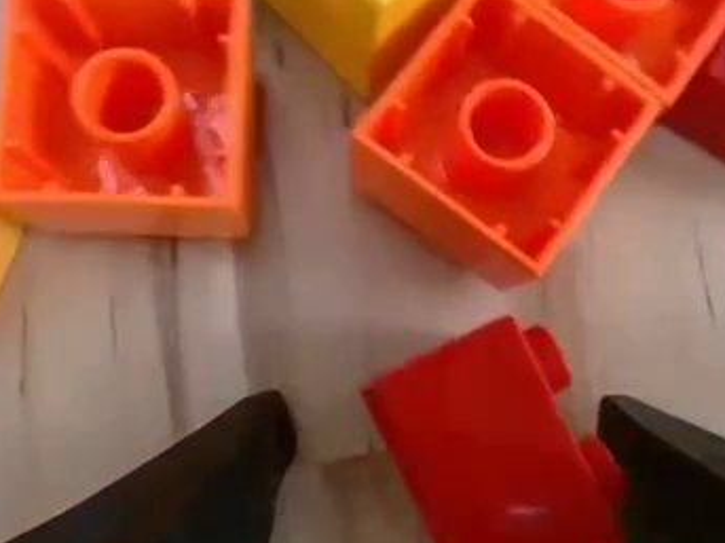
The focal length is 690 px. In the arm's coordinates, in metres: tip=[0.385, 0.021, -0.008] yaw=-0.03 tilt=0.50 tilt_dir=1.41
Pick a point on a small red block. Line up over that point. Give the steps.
Small red block: pixel (493, 461)
Spot straight below the gripper: (449, 421)
Error right in the picture ~ 0.001 m
Error up in the picture ~ -0.004 m
Picture right, in the arm's axes = (cos(yaw), sin(yaw)) = (cos(-0.03), sin(-0.03)) = (1.000, -0.030)
Picture up, in the arm's axes = (-sin(yaw), cos(yaw)) = (0.030, 1.000)
Move = error right * picture right + error up * picture up = 0.001 * (1.000, -0.030) + (-0.004) * (0.030, 1.000) = (0.001, -0.004) m
Target = tip + move = (0.385, 0.021) + (0.001, -0.004) = (0.386, 0.017) m
Length of the move = sqrt(0.001**2 + (-0.004)**2) = 0.004 m
Lined up before moving (within 0.02 m)? 0.004 < 0.02, so yes
